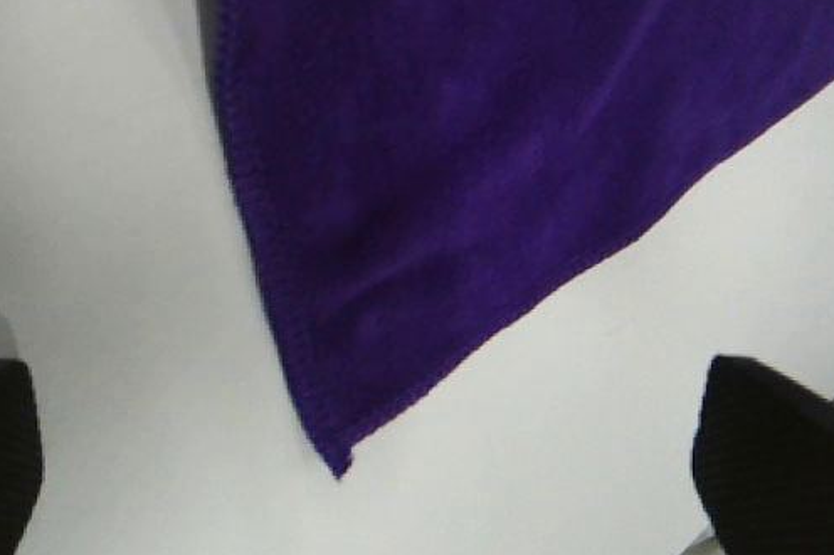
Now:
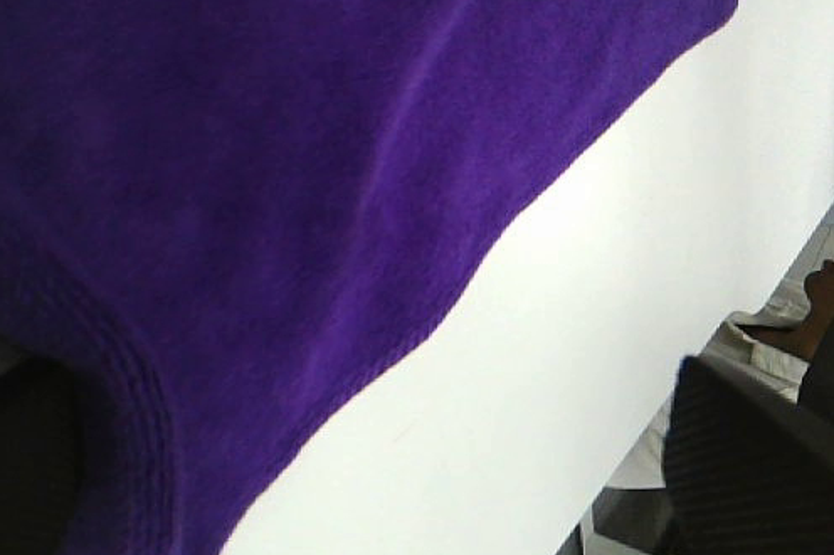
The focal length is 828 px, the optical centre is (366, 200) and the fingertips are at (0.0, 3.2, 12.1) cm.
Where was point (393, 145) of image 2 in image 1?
[622, 72]
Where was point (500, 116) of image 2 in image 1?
[709, 70]
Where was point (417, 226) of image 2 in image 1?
[636, 145]
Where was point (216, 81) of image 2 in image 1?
out of view
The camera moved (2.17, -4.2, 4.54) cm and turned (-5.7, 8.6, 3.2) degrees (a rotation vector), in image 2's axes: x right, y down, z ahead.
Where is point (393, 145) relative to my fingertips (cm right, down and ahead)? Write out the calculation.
In image 1: (622, 72)
Lens distortion: small
With the camera's turn undone = (622, 72) rotated by (5.7, -8.6, -3.2) degrees = (485, -19)
Parallax in y = -19 - 145 = -164 px
Pixels from centre = -19 - 200 = -219 px
Depth = (focal length × move down - pixels from centre × move ahead) / parallax = (828 × (-4.2) - (-219) × 4.54) / (-164) = (-3477.6 - (-994.26)) / (-164) = -2483.34 / (-164) = 15.1 cm
Right of the camera = (x - centre x) × depth / focal length = (393 - 366) × 15.1 / 828 = 0.5 cm
Down from the camera = (y - centre y) × depth / focal length = (145 - 200) × 15.1 / 828 = -1.0 cm
Offset = (right, down, depth) - fingertips = (0.5, -1.0, 15.1) - (0.0, 3.2, 12.1) = (0.5, -4.2, 3.0) cm
Between the fingers? no
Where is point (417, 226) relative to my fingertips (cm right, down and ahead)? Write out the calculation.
In image 1: (636, 145)
Lens distortion: small
With the camera's turn undone = (636, 145) rotated by (5.7, -8.6, -3.2) degrees = (501, 54)
Parallax in y = 54 - 226 = -172 px
Pixels from centre = 54 - 200 = -146 px
Depth = (focal length × move down - pixels from centre × move ahead) / parallax = (828 × (-4.2) - (-146) × 4.54) / (-172) = (-3477.6 - (-662.84)) / (-172) = -2814.76 / (-172) = 16.4 cm
Right of the camera = (x - centre x) × depth / focal length = (417 - 366) × 16.4 / 828 = 1.0 cm
Down from the camera = (y - centre y) × depth / focal length = (226 - 200) × 16.4 / 828 = 0.5 cm
Offset = (right, down, depth) - fingertips = (1.0, 0.5, 16.4) - (0.0, 3.2, 12.1) = (1.0, -2.7, 4.3) cm
Between the fingers? no
